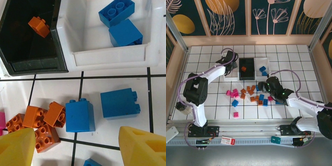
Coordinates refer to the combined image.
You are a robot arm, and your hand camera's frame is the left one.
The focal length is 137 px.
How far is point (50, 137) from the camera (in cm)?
19.6
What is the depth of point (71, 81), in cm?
23.6
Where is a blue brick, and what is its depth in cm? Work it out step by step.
Location: (80, 116)
Edge pixels: (79, 101), (80, 132)
Apparent size = √((80 - 79)² + (132 - 101)²) = 31 px
Physical size ≈ 3.9 cm
Distance = focal length · physical size / apparent size = 137 · 3.9 / 31 = 17.2 cm
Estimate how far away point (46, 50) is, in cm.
27.8
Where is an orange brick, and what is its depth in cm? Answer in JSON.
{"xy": [54, 114], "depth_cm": 19.2}
